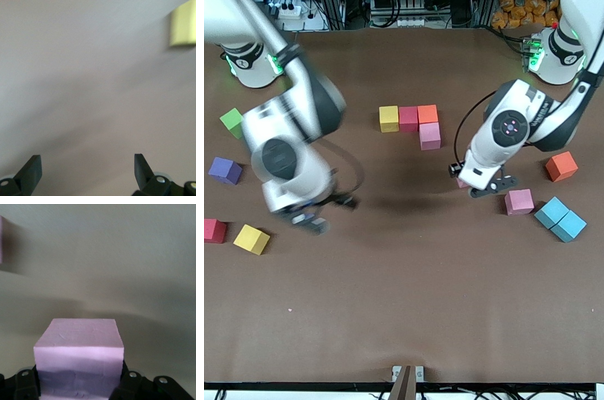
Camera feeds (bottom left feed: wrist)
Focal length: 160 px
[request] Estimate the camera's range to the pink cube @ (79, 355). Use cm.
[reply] approx. 11.4 cm
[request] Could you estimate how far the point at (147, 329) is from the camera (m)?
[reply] approx. 0.258 m
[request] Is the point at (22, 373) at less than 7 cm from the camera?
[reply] no
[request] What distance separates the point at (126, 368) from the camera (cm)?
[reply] approx. 12.6 cm
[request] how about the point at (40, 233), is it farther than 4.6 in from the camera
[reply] yes
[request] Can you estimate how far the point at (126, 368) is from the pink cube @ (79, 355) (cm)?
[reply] approx. 4.0 cm
